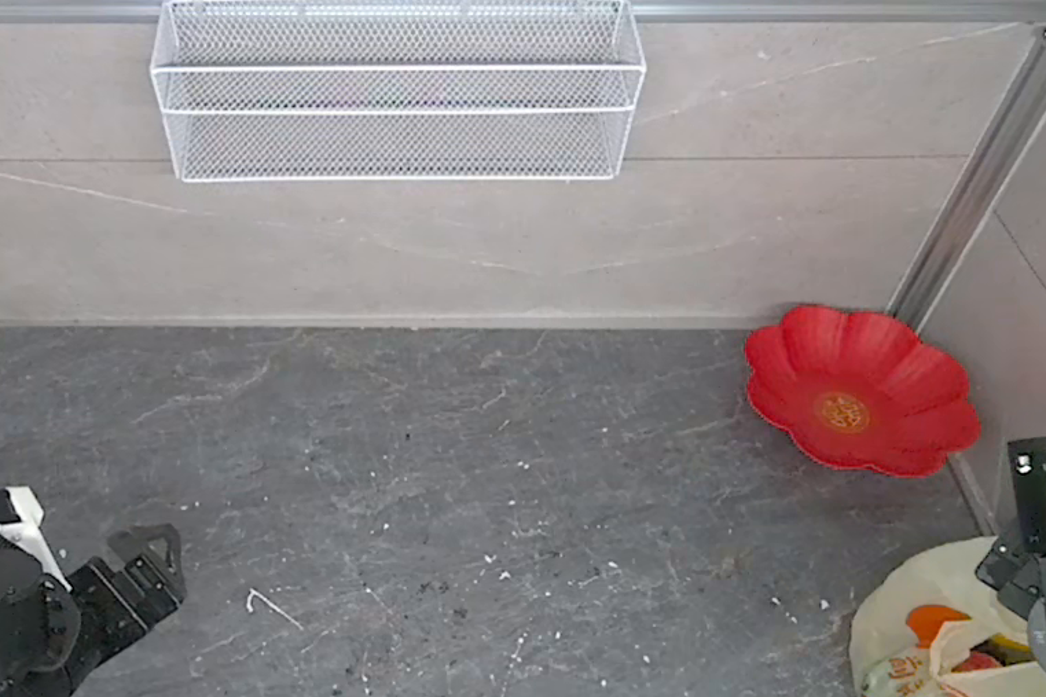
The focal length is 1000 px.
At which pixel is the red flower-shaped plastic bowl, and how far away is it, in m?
(852, 389), 1.168 m
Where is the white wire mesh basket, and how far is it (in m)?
(458, 101), 0.957 m
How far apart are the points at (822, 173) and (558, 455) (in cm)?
42.6
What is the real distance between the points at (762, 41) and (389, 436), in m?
0.555
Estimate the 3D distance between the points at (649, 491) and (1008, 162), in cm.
51.2
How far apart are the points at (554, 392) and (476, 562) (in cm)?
25.2
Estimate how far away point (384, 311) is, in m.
1.262
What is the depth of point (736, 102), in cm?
103.9
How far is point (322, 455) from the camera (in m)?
1.112
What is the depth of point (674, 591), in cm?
100.1
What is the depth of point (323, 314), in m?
1.255
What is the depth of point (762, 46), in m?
0.995
